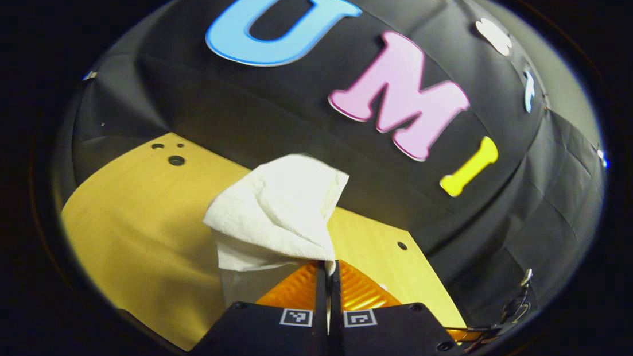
Which is closer to the camera if you compare pixel column 422, row 235 and the white trousers at column 275, row 216? Answer in JSON.
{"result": "white trousers at column 275, row 216"}
Distance of the white trousers at column 275, row 216 relative to pixel column 377, row 43 (cm)? Answer in JSON.
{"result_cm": 45.1}
Find the depth of pixel column 377, row 43. (Unit: cm) Answer in JSON.
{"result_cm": 29.8}
If I'm looking through this camera, how far away is pixel column 447, row 294 (cm)? Answer in JSON.
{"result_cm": 41.0}
Tell me how far into the scene pixel column 366, row 286 sits, measured from the camera. (Unit: cm) Answer in JSON.
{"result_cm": 8.8}
Between pixel column 192, row 205 and pixel column 428, row 178, what's the distance (cm)? Answer in JSON.
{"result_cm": 68.7}
If you stretched a string from pixel column 422, row 235 straight to pixel column 366, row 286, how long would it be (cm)? Answer in JSON.
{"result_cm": 88.5}
